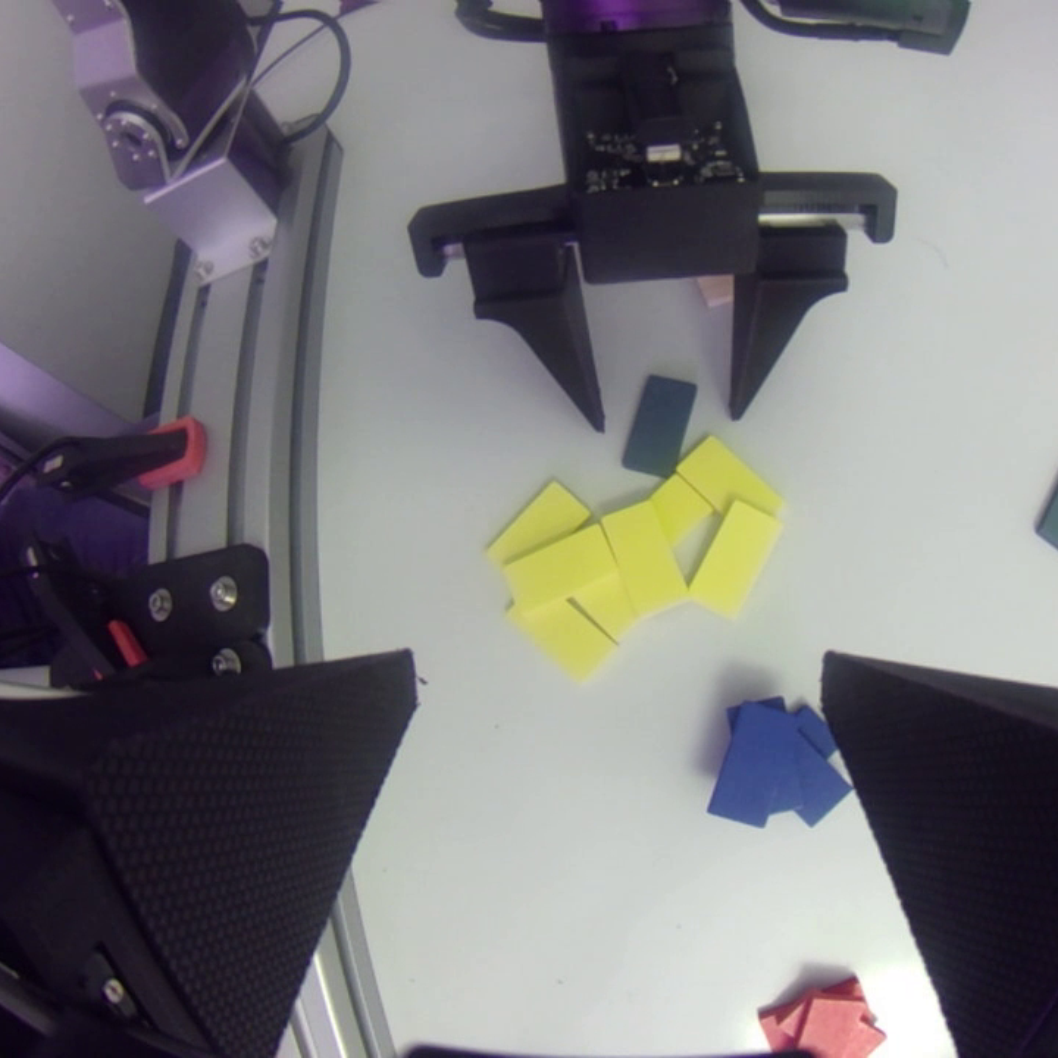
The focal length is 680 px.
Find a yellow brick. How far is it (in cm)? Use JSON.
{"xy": [747, 534], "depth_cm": 25.2}
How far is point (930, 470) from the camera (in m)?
0.260
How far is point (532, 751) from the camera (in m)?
0.248
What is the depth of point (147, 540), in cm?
30.3
